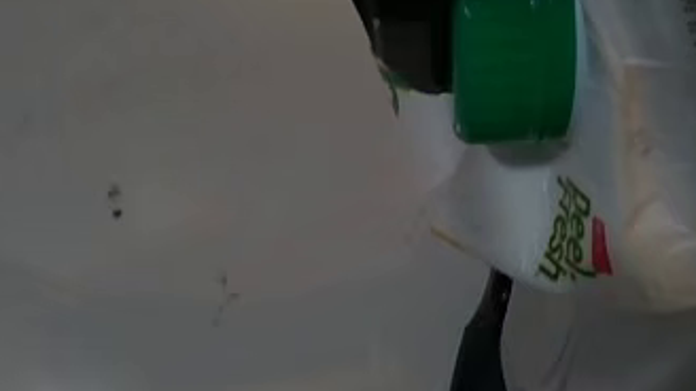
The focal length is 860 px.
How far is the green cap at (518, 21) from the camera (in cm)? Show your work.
Physical size ~ 1.2 cm
Edge pixels: (453, 21), (576, 21)
Size in the image = 576 - 453 = 123 px
Depth = focal length * physical size / size in the image = 860 * 1.2 / 123 = 8.4 cm
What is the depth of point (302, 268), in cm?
59.9
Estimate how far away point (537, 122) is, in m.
0.089
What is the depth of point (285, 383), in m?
0.588
